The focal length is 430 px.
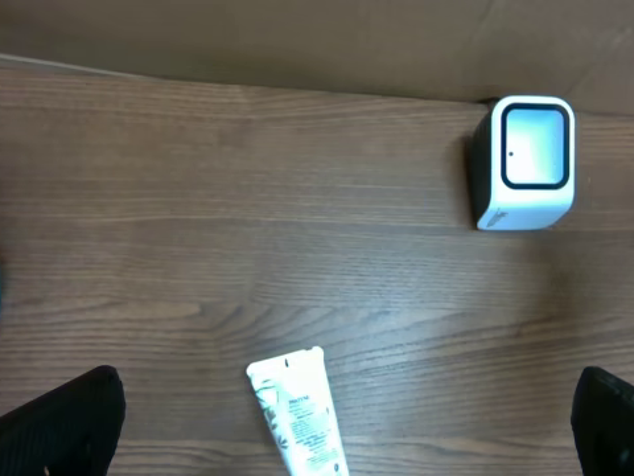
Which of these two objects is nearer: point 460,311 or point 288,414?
point 288,414

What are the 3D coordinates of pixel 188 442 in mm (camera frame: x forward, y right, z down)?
(390, -115, 183)

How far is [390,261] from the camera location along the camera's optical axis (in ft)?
1.48

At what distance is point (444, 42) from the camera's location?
1.420 ft

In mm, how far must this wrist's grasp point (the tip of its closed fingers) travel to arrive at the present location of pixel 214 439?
345

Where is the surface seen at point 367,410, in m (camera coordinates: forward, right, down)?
(0.404, 0.049, 0.164)

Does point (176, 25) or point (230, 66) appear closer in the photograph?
point (176, 25)

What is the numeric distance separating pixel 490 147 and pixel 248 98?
273 mm

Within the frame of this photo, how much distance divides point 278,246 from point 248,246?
0.03m

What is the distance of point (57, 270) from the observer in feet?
1.41

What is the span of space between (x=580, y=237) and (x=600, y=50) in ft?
0.65

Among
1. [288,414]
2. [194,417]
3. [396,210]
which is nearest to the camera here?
[288,414]

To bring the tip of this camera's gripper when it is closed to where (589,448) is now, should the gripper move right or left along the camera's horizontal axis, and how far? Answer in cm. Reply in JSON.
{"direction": "right", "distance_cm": 4.8}

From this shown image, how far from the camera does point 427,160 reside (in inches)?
19.19

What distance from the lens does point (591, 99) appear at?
498 mm

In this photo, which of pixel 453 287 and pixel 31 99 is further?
pixel 31 99

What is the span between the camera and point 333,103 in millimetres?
503

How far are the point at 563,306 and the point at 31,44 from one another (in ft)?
2.14

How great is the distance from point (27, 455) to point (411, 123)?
0.49 metres

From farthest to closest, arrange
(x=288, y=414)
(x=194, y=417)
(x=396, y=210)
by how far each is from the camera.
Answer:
1. (x=396, y=210)
2. (x=194, y=417)
3. (x=288, y=414)

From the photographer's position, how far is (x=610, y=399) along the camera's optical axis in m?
0.07

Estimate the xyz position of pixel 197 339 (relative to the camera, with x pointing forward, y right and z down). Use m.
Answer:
(0.417, -0.114, 0.097)

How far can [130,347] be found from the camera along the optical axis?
41.2 centimetres

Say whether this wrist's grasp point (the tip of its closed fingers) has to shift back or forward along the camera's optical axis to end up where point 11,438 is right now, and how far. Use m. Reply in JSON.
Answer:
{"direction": "back", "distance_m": 0.026}

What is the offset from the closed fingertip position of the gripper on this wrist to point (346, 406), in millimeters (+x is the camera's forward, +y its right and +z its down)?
(309, 24, 125)

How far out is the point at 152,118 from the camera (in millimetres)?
485

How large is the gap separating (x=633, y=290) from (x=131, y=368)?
53.0 cm
